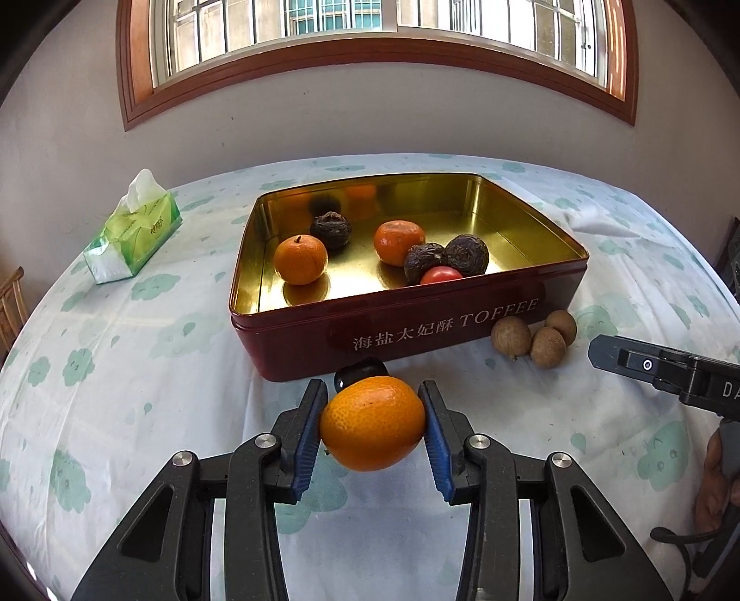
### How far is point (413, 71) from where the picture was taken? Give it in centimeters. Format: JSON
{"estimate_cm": 47.0}

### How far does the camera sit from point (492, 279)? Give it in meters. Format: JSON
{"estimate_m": 0.143}

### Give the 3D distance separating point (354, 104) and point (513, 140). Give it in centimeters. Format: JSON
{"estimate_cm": 41.3}

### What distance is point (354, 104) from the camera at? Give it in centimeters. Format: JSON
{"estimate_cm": 52.9}

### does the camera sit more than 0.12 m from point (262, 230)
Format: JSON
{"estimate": true}

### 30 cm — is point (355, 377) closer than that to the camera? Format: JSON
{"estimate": true}

